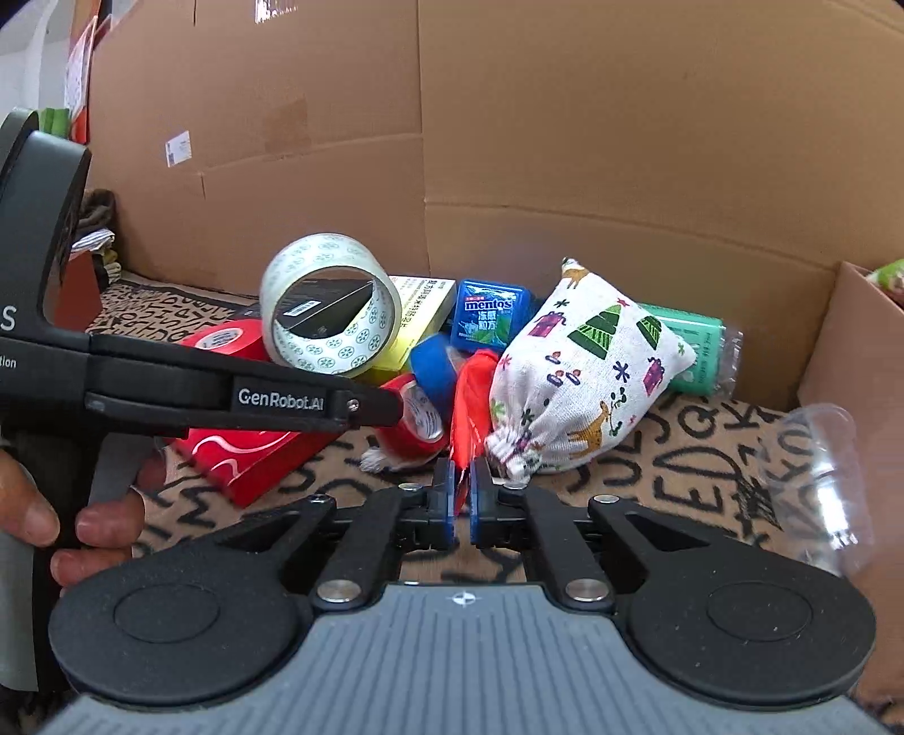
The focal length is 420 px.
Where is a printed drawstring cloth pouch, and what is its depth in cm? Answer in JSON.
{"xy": [585, 373], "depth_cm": 21.2}
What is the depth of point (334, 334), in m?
0.329
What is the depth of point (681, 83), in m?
0.213
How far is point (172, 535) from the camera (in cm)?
17.3
